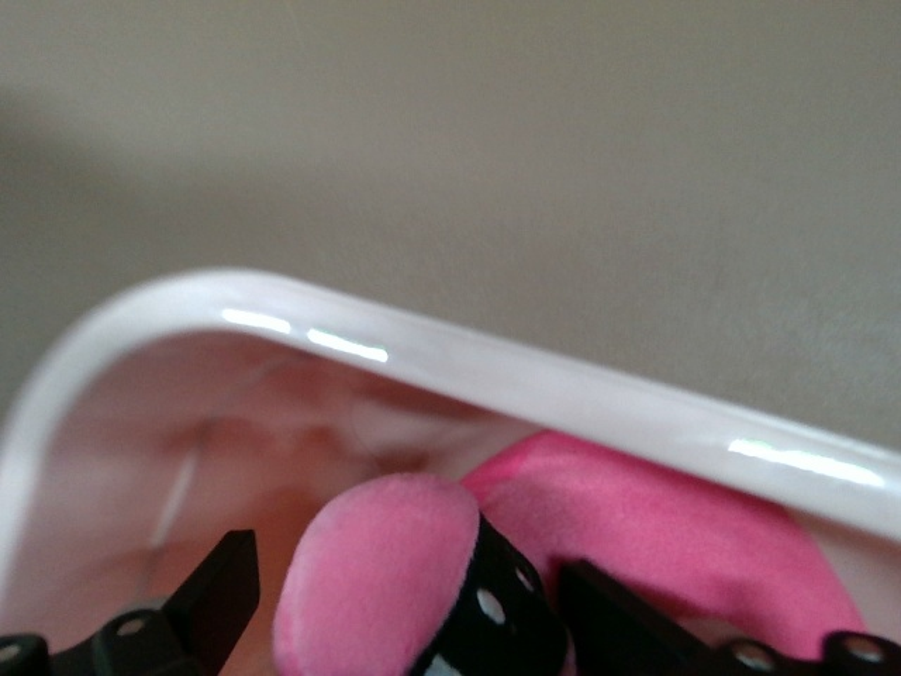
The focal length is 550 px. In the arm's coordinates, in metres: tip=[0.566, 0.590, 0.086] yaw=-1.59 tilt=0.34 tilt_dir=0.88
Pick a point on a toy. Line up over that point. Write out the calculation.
Toy: at (379, 562)
Where the gripper would land: (417, 538)
Gap right in the picture ≈ 0.006 m, ignoring height (the point only appears left of the landing spot because of the viewpoint)
Gap up in the picture ≈ 0.006 m, ignoring height (the point only appears below the landing spot because of the viewpoint)
Picture right, in the arm's axes = (cos(yaw), sin(yaw)) = (cos(-1.59), sin(-1.59)) = (-0.019, -1.000)
Picture up, in the arm's axes = (-sin(yaw), cos(yaw)) = (1.000, -0.019)
Move = gap right × picture right + gap up × picture up = 0.006 × (-0.019, -1.000) + 0.006 × (1.000, -0.019) = (0.006, -0.006) m
New position = tip + move = (0.566, 0.590) + (0.006, -0.006) = (0.572, 0.584) m
Length of the move = √(0.006² + (-0.006)²) = 0.008 m
Already lined up (within 0.02 m)? 0.008 < 0.02, so yes
